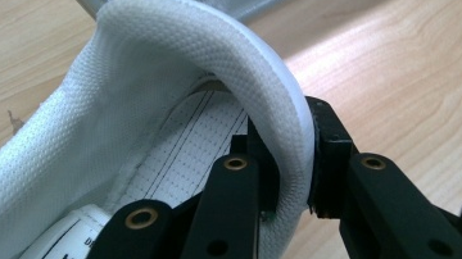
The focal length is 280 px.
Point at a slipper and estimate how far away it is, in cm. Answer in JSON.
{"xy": [143, 154], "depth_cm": 14.5}
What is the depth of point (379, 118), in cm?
18.4
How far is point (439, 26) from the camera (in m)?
0.205
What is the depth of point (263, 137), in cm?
8.1
